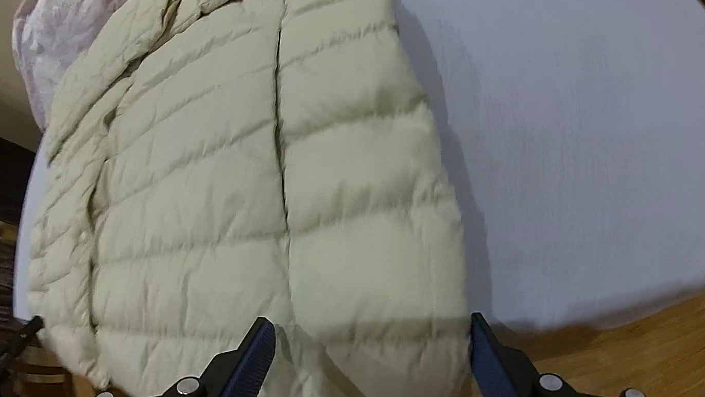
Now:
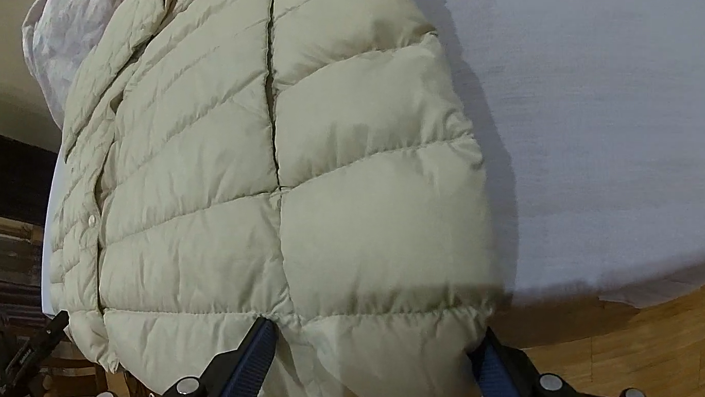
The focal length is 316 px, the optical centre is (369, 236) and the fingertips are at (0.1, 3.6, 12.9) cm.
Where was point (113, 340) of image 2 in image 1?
[106, 357]
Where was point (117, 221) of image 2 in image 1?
[113, 241]
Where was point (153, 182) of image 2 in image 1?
[156, 211]
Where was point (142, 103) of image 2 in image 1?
[139, 125]
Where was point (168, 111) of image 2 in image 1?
[170, 141]
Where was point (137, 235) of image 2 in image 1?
[139, 260]
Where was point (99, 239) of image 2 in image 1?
[92, 256]
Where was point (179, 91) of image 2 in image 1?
[183, 122]
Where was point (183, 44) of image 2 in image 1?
[184, 71]
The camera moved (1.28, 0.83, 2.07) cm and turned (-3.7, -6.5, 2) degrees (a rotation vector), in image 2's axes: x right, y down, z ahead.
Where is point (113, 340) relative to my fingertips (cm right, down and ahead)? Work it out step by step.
In image 1: (106, 357)
Lens distortion: significant, but it mostly cancels in the depth
Without the rotation = (106, 357) rotated by (3.7, 6.5, -2) degrees = (170, 333)
Disparity in x = 170 - 113 = 57 px
Pixels from centre = 170 - 369 = -199 px
Depth = (focal length * move right - pixels from centre * move ahead) / disparity = (316 * 1.28 - (-199) * 2.07) / 57 = (404.48 - (-411.93)) / 57 = 816.41 / 57 = 14.3 cm
Right of the camera: about -16.3 cm
Down from the camera: about 6.5 cm
From the fingertips = (right, down, depth) - fingertips = (-16.3, 6.5, 14.3) - (0.1, 3.6, 12.9) = (-16.4, 2.9, 1.4) cm
Between the fingers? no
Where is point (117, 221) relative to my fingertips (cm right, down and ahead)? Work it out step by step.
In image 1: (113, 241)
Lens distortion: significant, but it mostly cancels in the depth
Without the rotation = (113, 241) rotated by (3.7, 6.5, -2) degrees = (168, 229)
Disparity in x = 168 - 117 = 51 px
Pixels from centre = 168 - 369 = -201 px
Depth = (focal length * move right - pixels from centre * move ahead) / disparity = (316 * 1.28 - (-201) * 2.07) / 51 = (404.48 - (-416.07)) / 51 = 820.55 / 51 = 16.1 cm
Right of the camera: about -16.8 cm
Down from the camera: about -1.0 cm
From the fingertips = (right, down, depth) - fingertips = (-16.8, -1.0, 16.1) - (0.1, 3.6, 12.9) = (-16.9, -4.6, 3.2) cm
Between the fingers? no
